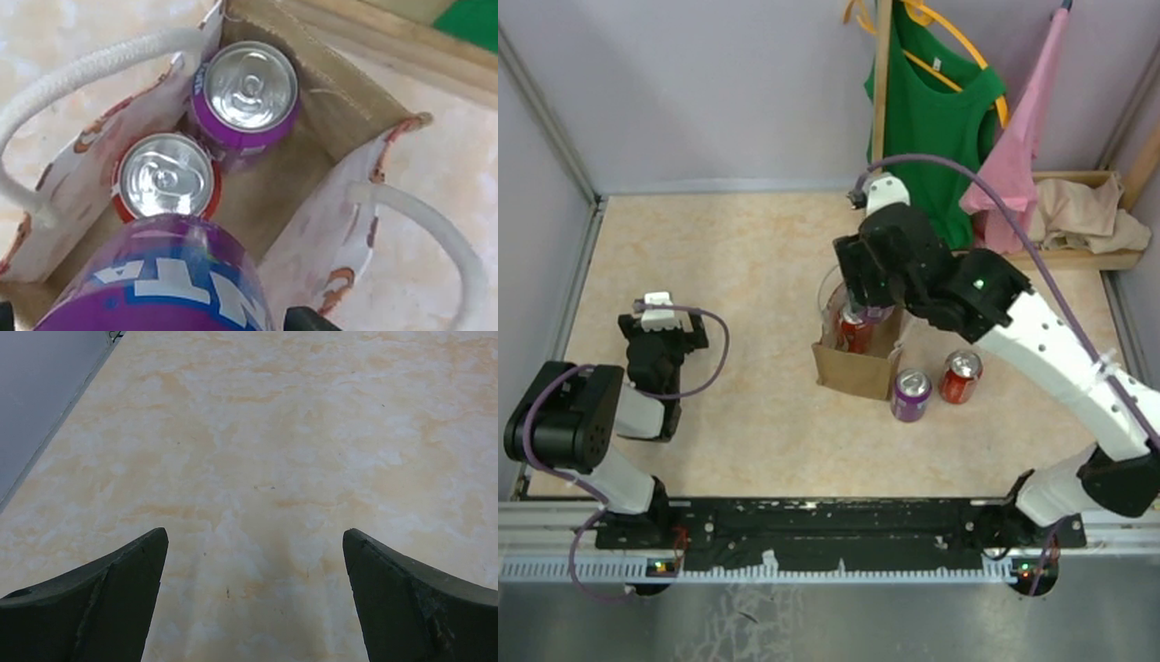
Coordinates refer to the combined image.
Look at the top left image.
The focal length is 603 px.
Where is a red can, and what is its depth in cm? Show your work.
Position in the image: (166, 180)
Edges: (114, 179), (215, 173)
Apparent size = √((215 − 114)² + (179 − 173)²) = 101 px
Actual size ≈ 5.7 cm
Distance = focal length × actual size ÷ apparent size = 603 × 5.7 ÷ 101 = 34.0 cm
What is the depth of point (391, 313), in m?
0.449
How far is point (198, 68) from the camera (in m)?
0.349
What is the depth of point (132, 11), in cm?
46.5
